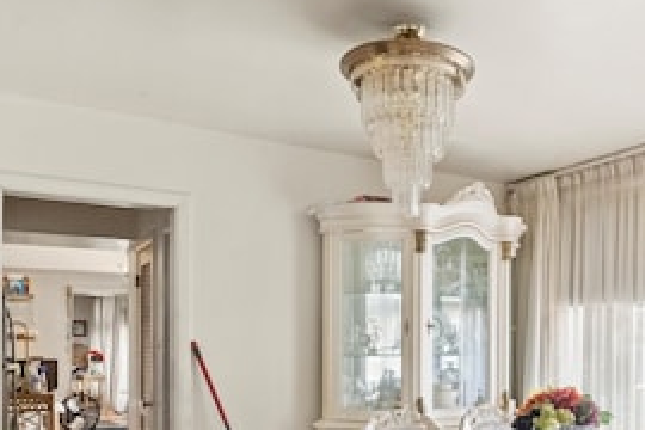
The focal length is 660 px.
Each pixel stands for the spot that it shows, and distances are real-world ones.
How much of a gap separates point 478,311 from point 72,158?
7.10 feet

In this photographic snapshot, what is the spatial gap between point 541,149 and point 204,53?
6.02 ft

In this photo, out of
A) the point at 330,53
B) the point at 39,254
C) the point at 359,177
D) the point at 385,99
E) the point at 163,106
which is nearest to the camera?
the point at 385,99

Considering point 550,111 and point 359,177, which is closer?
point 550,111

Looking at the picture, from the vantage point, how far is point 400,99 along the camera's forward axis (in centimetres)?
207

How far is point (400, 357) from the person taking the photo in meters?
3.57

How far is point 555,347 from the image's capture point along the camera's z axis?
3.75 meters

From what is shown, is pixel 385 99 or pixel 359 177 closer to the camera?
pixel 385 99

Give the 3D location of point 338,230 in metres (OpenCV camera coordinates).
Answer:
(0.11, 0.10, 3.71)

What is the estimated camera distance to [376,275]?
3.72m

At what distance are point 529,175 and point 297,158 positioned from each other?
1.47 meters

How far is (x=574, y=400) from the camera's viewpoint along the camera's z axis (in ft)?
6.69

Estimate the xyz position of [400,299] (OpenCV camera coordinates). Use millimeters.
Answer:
(436, 467, 3629)

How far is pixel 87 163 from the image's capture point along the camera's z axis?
3426 mm

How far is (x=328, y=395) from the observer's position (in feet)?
11.7

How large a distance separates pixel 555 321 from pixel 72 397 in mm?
8456

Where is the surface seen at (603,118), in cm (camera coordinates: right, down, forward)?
(133, -46, 304)

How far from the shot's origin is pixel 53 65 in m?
2.97

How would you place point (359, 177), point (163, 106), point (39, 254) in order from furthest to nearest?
point (39, 254) → point (359, 177) → point (163, 106)

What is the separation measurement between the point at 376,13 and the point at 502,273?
2064 millimetres

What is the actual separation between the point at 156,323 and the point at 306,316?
86cm

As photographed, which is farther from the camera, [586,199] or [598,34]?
[586,199]

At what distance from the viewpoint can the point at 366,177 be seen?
403cm
